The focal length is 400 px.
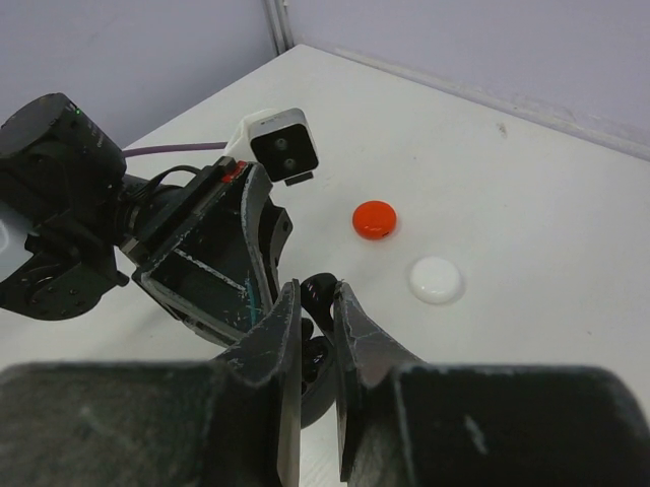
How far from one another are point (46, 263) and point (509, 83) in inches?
21.64

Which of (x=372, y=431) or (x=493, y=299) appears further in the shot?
(x=493, y=299)

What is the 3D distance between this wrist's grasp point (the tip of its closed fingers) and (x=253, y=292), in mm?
62

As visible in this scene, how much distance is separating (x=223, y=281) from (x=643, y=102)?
48.2 cm

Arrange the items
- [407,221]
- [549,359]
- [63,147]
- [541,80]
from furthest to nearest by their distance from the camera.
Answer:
1. [541,80]
2. [407,221]
3. [549,359]
4. [63,147]

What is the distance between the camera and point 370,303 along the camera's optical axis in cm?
39.0

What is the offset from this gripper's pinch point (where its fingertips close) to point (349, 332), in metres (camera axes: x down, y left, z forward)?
(0.004, -0.008, -0.055)

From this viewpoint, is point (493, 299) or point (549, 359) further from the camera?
point (493, 299)

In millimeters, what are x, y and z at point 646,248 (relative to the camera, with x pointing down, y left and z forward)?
(3, -312, 381)

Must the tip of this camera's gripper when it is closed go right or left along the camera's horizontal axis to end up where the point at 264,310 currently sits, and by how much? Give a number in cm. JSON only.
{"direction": "left", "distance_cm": 2.7}

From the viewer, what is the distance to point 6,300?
0.260 m

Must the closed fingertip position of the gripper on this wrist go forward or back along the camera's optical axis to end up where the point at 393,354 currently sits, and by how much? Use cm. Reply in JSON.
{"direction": "back", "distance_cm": 6.8}

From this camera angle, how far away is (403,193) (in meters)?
0.476

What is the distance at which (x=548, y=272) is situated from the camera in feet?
1.251

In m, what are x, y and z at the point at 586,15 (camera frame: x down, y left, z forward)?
(-0.239, -0.273, 0.410)

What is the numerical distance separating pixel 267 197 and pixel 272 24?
62.6cm

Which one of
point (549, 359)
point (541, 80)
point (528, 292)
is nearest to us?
point (549, 359)

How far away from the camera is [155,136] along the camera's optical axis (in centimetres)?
64.5

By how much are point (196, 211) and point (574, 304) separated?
335 millimetres

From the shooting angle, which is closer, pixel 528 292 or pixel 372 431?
pixel 372 431

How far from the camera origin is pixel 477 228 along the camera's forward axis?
16.79 inches

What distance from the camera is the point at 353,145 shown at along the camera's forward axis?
548mm

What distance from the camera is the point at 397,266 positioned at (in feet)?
1.354

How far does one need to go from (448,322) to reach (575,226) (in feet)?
0.582

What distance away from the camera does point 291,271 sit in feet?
1.410

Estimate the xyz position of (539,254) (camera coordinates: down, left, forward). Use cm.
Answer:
(0.9, -21.6, 39.5)

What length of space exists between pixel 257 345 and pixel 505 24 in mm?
537
